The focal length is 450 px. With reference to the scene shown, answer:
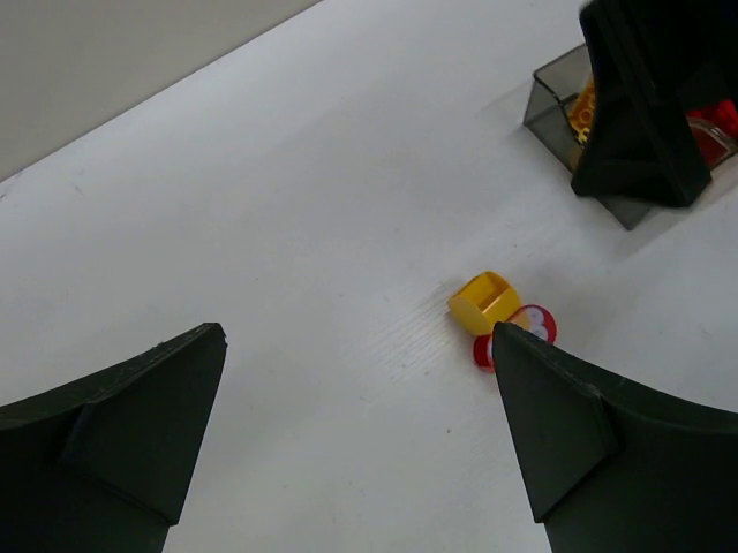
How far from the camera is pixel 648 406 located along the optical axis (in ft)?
0.252

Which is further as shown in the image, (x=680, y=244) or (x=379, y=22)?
(x=379, y=22)

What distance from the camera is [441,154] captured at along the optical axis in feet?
1.478

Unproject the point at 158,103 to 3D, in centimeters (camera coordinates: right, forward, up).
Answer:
(-24.2, 50.6, 20.4)

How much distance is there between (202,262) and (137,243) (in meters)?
0.073

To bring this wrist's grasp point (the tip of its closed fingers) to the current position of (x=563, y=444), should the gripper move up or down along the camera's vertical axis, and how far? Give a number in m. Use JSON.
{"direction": "down", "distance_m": 0.018}

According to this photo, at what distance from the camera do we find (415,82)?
0.487 metres

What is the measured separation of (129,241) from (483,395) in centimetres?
36.5

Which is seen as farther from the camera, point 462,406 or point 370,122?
point 370,122

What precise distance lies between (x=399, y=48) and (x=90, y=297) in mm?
416

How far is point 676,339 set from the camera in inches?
14.46

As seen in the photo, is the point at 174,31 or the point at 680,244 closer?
the point at 680,244

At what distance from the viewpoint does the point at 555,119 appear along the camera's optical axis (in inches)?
16.18

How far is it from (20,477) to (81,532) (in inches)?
0.84

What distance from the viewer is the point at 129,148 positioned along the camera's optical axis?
48.6 centimetres

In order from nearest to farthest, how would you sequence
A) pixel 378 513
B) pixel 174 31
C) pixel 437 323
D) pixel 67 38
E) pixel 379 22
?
1. pixel 378 513
2. pixel 437 323
3. pixel 67 38
4. pixel 174 31
5. pixel 379 22

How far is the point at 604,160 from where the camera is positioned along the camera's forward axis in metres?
0.255

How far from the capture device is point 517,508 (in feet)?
1.091

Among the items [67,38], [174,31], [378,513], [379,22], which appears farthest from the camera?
[379,22]

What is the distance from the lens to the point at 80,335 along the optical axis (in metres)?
0.412

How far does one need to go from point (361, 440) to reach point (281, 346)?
105 millimetres

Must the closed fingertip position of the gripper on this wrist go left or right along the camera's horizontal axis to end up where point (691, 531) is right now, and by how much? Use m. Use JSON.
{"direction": "right", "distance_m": 0.050}

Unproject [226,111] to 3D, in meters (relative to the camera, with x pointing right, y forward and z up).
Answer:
(-0.160, 0.493, 0.189)

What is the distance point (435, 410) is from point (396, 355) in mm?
55

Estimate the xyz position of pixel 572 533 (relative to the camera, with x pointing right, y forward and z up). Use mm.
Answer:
(41, 92, -52)

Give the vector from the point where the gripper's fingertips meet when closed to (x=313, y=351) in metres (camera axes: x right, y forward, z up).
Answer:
(-0.045, 0.239, -0.043)

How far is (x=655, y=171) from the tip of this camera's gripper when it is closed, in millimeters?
186
